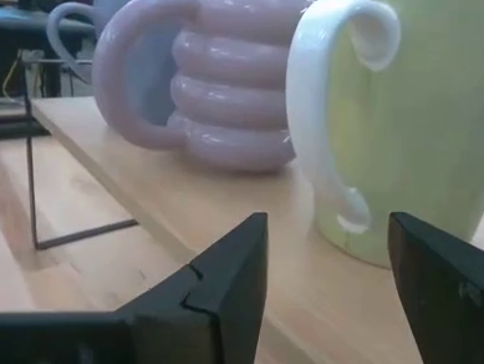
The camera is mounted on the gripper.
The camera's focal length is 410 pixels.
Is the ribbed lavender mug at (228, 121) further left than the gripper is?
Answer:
Yes
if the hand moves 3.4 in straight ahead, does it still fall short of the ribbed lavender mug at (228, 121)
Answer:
Yes
